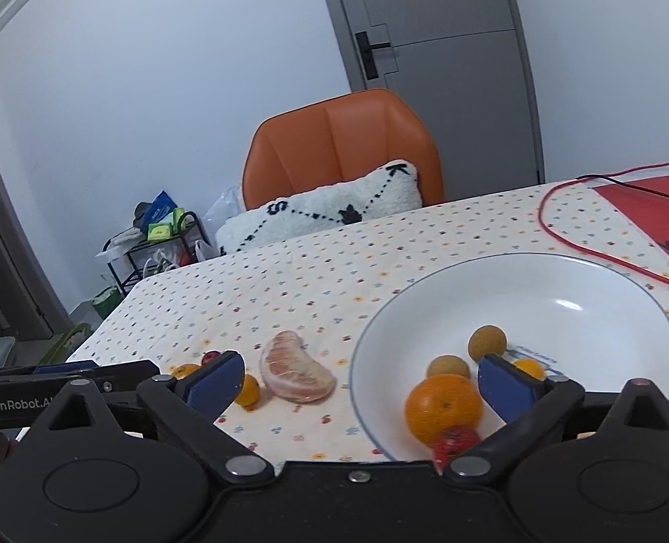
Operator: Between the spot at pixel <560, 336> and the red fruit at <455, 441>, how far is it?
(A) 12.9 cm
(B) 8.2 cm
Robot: (A)
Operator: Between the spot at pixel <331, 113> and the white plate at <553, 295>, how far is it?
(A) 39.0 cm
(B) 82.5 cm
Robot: (B)
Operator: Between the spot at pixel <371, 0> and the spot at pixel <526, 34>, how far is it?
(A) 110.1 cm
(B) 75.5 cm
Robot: (B)
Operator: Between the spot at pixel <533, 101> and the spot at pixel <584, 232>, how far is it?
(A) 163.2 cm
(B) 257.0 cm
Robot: (A)
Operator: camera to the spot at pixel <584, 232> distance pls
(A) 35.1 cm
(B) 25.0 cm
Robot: (A)
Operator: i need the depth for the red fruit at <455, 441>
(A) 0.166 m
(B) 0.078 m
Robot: (A)
